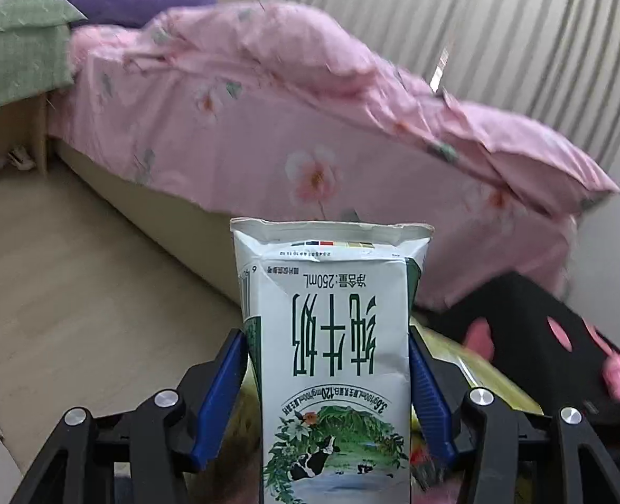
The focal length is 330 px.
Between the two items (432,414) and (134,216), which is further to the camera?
(134,216)

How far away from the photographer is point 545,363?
0.738 ft

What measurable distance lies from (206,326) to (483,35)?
7.712 ft

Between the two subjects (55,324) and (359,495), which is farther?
(55,324)

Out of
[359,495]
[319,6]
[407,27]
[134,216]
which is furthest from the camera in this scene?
[319,6]

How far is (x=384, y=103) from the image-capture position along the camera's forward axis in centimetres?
51.9

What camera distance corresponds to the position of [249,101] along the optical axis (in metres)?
0.60

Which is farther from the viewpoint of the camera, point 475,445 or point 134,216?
point 134,216

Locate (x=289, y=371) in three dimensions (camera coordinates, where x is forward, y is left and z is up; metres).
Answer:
(0.101, 0.007, -0.039)

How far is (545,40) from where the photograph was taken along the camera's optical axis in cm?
138.3

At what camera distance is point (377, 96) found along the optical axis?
52.8 centimetres

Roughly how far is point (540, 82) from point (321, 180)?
6.716 feet

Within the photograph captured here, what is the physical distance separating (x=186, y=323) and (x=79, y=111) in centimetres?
92.4

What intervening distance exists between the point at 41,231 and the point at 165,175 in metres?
0.56

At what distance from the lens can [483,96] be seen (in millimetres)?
1791

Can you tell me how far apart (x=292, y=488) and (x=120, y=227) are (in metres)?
1.12

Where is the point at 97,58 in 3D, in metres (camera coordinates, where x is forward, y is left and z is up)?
(0.814, 0.761, 0.689)

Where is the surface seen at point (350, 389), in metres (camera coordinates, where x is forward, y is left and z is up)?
(0.098, -0.013, -0.044)

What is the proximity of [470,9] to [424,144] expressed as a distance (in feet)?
6.79

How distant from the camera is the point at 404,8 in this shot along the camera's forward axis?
1.78 meters

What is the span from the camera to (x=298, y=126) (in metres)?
0.57

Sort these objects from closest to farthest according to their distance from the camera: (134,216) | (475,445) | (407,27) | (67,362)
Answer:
(475,445), (67,362), (134,216), (407,27)

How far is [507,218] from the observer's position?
45.1 cm
